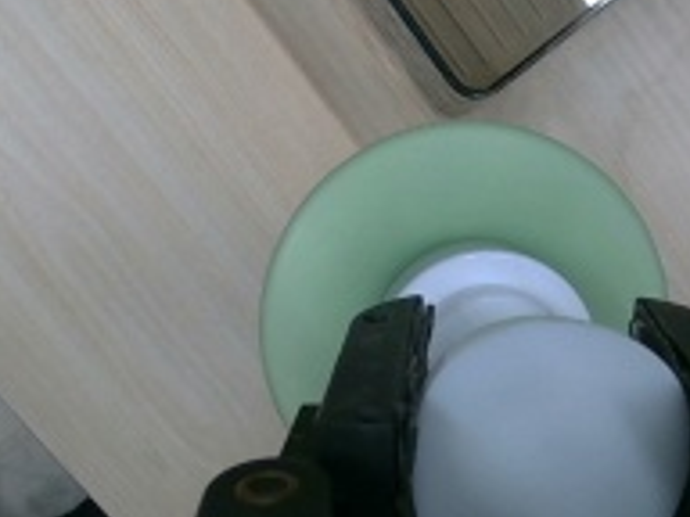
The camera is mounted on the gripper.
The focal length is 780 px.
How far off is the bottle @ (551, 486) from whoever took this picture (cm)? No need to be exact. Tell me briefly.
Estimated at 8cm.
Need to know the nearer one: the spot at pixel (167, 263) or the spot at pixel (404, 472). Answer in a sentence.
The spot at pixel (404, 472) is closer to the camera.
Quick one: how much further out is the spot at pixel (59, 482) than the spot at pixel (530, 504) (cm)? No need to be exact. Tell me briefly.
34cm.
